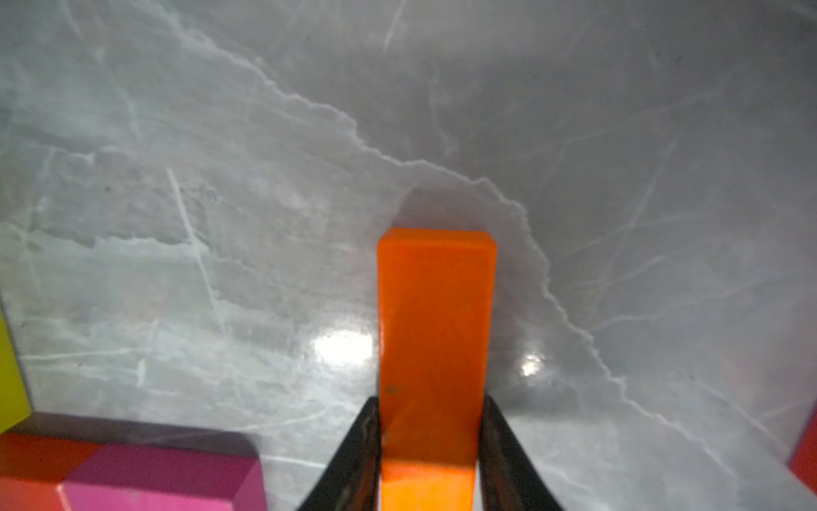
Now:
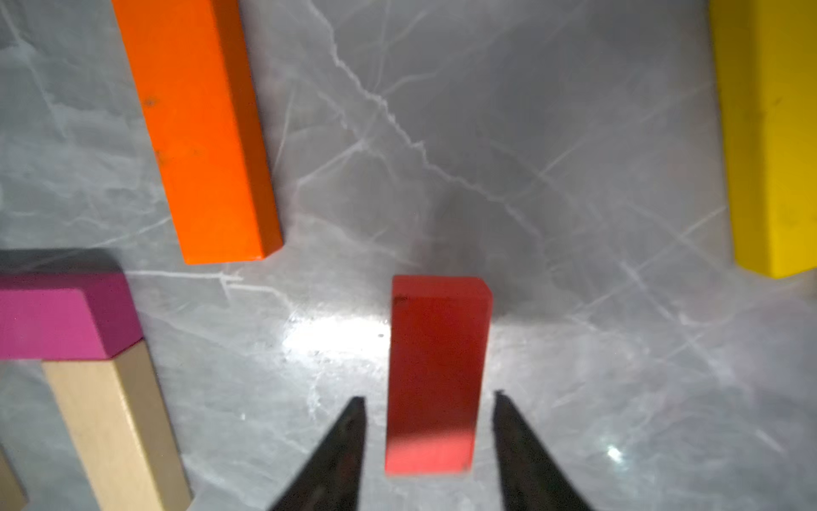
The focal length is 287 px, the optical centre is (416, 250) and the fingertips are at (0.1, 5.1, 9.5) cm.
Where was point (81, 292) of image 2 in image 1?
[230, 504]
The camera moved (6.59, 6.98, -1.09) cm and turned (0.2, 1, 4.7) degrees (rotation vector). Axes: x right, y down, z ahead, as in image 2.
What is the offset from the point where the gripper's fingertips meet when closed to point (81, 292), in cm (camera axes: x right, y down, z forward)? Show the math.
In image 1: (230, 504)
Lens distortion: small
With the camera's turn undone = (230, 504) rotated by (-0.2, -1, -4.7) degrees = (244, 523)
Shift in y = 523 - 292 = 231 px
Pixels from centre = 523 - 250 = 273 px
Depth = (focal length · move down - pixels from centre · move ahead) / shift = (287 · 6.98 - 273 · (-1.09)) / 231 = (2003.26 - (-297.57)) / 231 = 2300.83 / 231 = 10.0 cm
Right of the camera = (x - centre x) · depth / focal length = (81 - 416) · 10.0 / 287 = -11.7 cm
Down from the camera = (y - centre y) · depth / focal length = (292 - 250) · 10.0 / 287 = 1.5 cm
From the fingertips = (right, down, depth) - fingertips = (-11.7, 1.5, 10.0) - (0.1, 5.1, 9.5) = (-11.8, -3.6, 0.5) cm
Between the fingers? no
